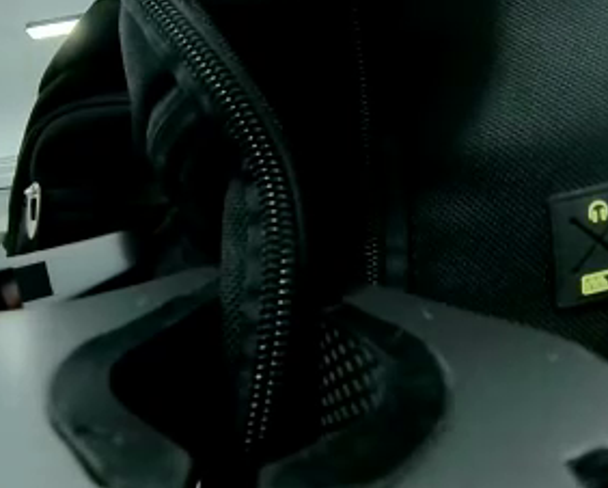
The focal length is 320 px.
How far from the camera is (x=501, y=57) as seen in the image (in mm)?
97

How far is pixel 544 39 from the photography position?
9.2cm

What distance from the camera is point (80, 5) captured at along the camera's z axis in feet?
6.75

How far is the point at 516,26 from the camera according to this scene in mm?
92

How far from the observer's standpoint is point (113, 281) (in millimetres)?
166

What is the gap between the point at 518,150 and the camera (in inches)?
4.18

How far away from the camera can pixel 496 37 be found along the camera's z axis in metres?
0.10

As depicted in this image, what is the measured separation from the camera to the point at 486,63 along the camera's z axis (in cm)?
9.9

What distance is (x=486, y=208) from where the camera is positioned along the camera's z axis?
0.381 feet
